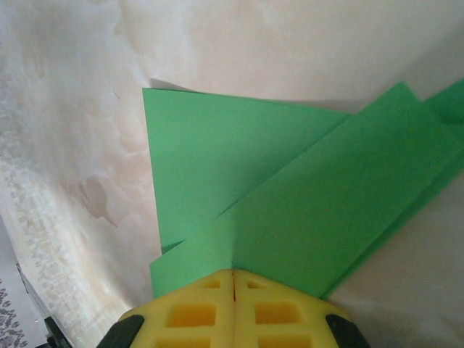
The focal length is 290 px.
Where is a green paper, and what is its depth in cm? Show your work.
Position in the image: (303, 230)
Edges: (274, 175), (347, 274)
Size in the image = sqrt((347 - 274)**2 + (274 - 175)**2) = 123 px
True size ~ 2.8 cm
Depth = focal length * true size / size in the image = 290 * 2.8 / 123 = 6.6 cm
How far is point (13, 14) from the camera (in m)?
0.162
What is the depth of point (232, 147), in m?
0.076
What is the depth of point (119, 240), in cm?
15.5
